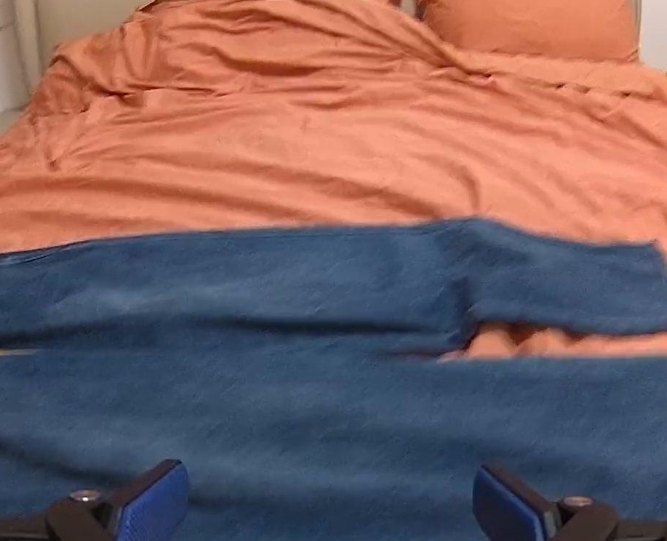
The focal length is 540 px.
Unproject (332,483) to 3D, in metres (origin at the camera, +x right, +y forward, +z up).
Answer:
(-0.001, 0.312, -0.129)

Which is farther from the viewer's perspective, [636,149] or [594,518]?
[636,149]

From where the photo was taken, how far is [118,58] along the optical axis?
1172 mm

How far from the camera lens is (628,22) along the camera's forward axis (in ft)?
4.22

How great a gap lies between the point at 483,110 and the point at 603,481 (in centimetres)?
76.5

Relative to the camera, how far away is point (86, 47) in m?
1.25

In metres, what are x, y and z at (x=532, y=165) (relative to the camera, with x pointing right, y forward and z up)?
(0.283, 0.734, 0.156)

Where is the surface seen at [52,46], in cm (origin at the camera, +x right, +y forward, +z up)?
(-84.5, 139.2, 70.8)

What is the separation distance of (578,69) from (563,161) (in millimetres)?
599

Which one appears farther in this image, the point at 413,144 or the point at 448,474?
the point at 413,144

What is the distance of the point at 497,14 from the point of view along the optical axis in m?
1.25

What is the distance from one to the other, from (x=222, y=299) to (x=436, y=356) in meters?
0.20

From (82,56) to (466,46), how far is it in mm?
972

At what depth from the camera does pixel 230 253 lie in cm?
57.0

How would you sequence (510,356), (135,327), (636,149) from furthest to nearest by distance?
(636,149)
(135,327)
(510,356)

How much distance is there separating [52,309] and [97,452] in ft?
0.70

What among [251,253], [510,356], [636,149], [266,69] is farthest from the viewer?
[266,69]

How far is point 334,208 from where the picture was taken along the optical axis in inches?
25.37

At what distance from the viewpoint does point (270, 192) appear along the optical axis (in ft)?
2.23

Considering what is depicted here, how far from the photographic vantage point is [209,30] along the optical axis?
1.16 meters

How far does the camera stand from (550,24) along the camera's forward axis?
1245 mm

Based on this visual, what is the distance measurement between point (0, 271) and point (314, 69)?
0.80 meters

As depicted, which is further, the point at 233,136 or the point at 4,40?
the point at 4,40
